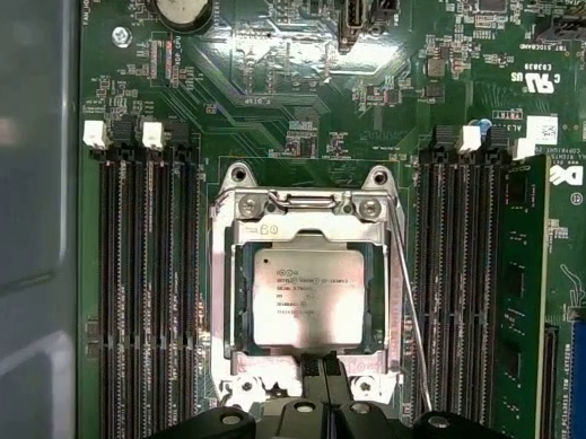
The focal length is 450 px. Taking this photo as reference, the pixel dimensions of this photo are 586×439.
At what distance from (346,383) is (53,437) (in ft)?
0.399

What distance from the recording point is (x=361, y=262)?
0.174 metres

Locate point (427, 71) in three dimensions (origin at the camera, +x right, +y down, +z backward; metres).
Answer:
(0.055, -0.060, -0.181)

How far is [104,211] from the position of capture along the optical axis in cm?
17.5

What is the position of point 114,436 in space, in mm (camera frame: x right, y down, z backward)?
(-72, 87, -179)

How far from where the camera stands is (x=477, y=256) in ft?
0.591

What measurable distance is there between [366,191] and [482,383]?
0.305 ft

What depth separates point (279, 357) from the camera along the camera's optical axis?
173 millimetres

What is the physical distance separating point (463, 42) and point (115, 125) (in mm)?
140

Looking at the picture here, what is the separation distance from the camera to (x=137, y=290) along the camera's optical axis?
0.178m

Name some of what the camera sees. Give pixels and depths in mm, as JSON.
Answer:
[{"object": "thin lever", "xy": [408, 292], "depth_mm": 181}, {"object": "cpu", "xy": [309, 299], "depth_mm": 173}, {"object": "socket", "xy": [221, 281], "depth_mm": 179}]

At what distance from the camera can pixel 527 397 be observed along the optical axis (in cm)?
15.9

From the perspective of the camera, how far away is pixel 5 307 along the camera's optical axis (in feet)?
0.445

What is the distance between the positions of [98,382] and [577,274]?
203mm

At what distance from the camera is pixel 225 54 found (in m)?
0.179
